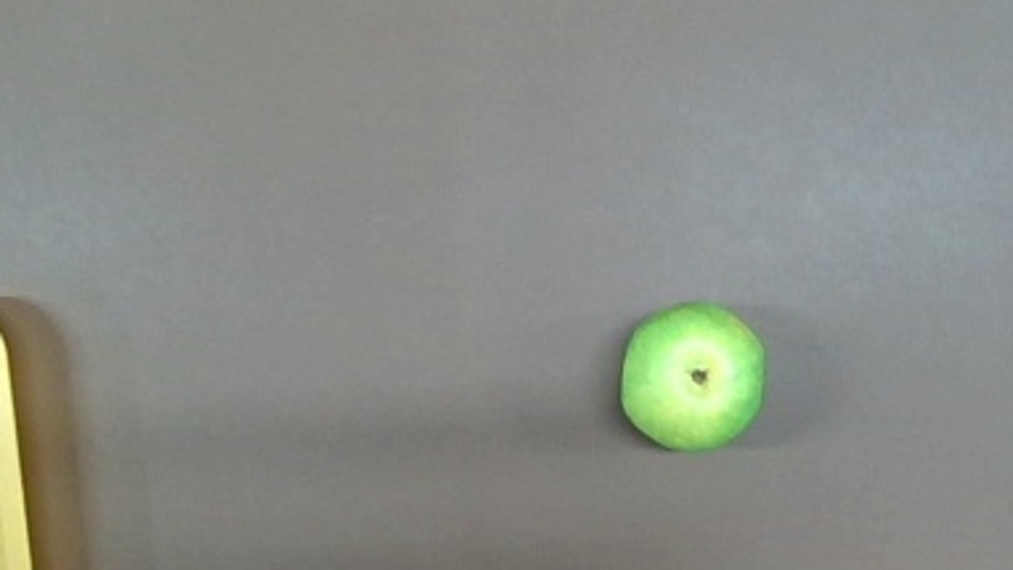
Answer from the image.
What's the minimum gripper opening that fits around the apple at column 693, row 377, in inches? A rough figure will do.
3 in

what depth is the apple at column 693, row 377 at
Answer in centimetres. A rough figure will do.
53 cm

